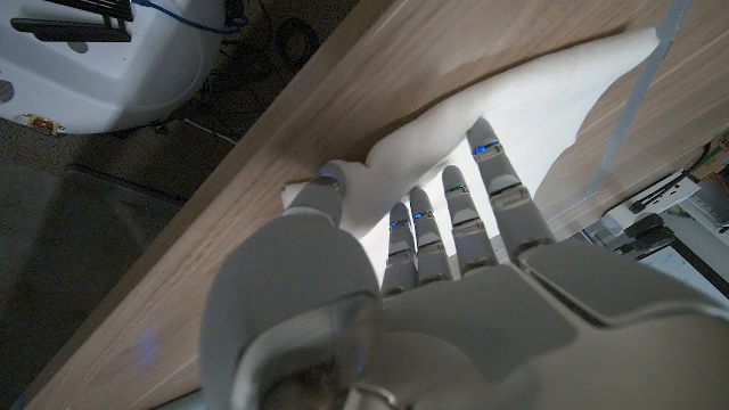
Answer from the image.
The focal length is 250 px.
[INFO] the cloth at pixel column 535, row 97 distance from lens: 15 centimetres
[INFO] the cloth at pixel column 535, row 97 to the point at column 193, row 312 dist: 31 centimetres
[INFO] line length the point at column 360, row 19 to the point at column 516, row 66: 10 centimetres
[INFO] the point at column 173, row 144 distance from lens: 99 centimetres
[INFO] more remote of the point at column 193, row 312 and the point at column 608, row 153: the point at column 608, row 153
